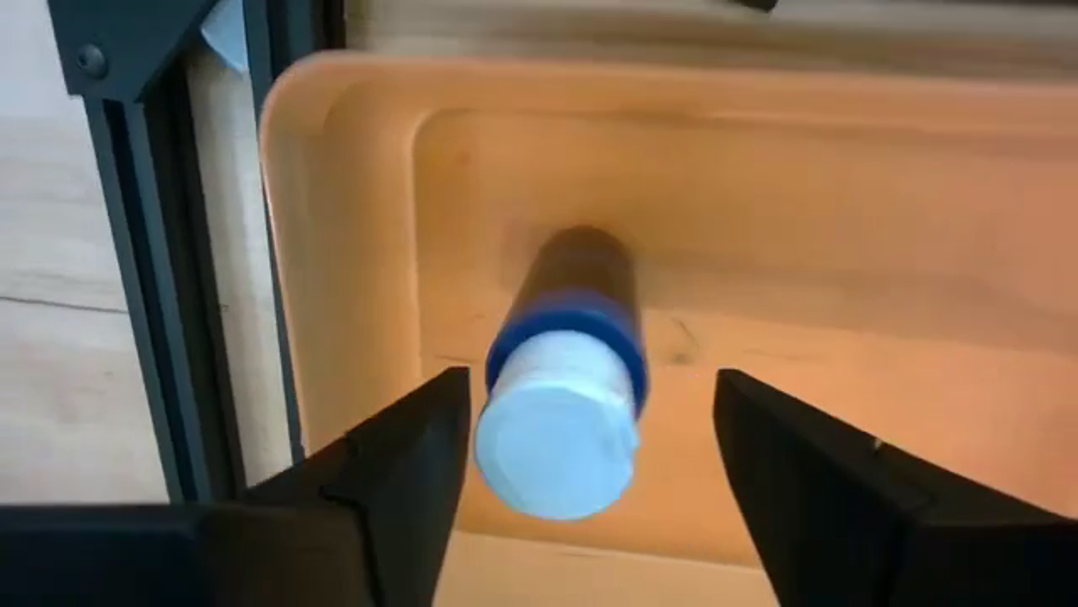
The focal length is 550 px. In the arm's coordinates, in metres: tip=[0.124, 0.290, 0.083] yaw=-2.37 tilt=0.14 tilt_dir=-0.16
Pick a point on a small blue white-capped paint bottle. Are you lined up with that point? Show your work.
Small blue white-capped paint bottle: pixel (566, 365)
Where the gripper would land: (593, 403)
Offset right in the picture ≈ -0.004 m
Offset up in the picture ≈ 0.014 m
Picture right, in the arm's axes = (cos(yaw), sin(yaw)) = (cos(-2.37), sin(-2.37)) = (-0.717, -0.697)
Picture up, in the arm's axes = (-sin(yaw), cos(yaw)) = (0.697, -0.717)
Move = offset right × picture right + offset up × picture up = -0.004 × (-0.717, -0.697) + 0.014 × (0.697, -0.717) = (0.013, -0.007) m
Goal = tip + move = (0.124, 0.290) + (0.013, -0.007) = (0.137, 0.283) m
Length of the move = √(0.013² + (-0.007)²) = 0.015 m
Lined up (within 0.02 m)? 0.015 < 0.02, so yes
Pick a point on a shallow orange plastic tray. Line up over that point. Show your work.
Shallow orange plastic tray: pixel (839, 208)
Where the gripper would land: (593, 403)
Offset right in the picture ≈ 0.073 m
Offset up in the picture ≈ 0.035 m
Picture right, in the arm's axes = (cos(yaw), sin(yaw)) = (cos(-2.37), sin(-2.37)) = (-0.717, -0.697)
Picture up, in the arm's axes = (-sin(yaw), cos(yaw)) = (0.697, -0.717)
Move = offset right × picture right + offset up × picture up = 0.073 × (-0.717, -0.697) + 0.035 × (0.697, -0.717) = (-0.028, -0.076) m
Goal = tip + move = (0.124, 0.290) + (-0.028, -0.076) = (0.096, 0.214) m
Length of the move = √((-0.028)² + (-0.076)²) = 0.081 m
Lined up to begin with (within 0.02 m)? 0.081 ≥ 0.02, so no
